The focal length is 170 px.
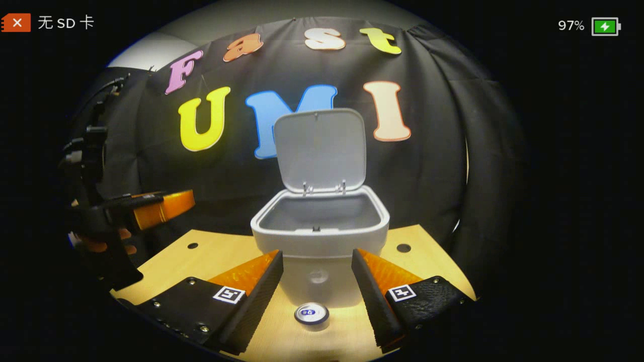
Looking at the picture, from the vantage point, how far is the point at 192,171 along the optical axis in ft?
1.754

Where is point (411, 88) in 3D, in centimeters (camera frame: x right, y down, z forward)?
(39.3, -47.3, 49.0)

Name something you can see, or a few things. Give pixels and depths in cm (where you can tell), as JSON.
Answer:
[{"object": "pop can", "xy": [311, 313]}, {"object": "white bin", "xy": [320, 236], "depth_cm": 17.7}, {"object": "table", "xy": [211, 256], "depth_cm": 45.0}]

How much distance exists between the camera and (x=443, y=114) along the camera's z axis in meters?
0.496

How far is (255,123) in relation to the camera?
0.528 metres

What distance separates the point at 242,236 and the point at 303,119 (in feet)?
1.989

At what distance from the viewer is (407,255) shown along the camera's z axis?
0.425 m

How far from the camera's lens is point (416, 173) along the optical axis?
0.588 meters

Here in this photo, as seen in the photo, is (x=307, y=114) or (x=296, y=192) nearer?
(x=307, y=114)

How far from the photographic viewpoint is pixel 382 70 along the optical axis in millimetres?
476

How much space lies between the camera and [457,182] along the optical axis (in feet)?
1.834

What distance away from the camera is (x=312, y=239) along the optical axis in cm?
18.0

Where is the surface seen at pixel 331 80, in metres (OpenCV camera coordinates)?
(0.041, -0.457, 0.493)

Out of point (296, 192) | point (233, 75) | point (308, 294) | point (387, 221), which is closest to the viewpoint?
point (387, 221)

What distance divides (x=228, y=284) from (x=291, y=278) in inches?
7.15

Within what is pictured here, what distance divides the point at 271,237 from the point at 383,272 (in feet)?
0.459

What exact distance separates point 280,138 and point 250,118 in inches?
12.72

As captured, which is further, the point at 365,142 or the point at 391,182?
the point at 391,182
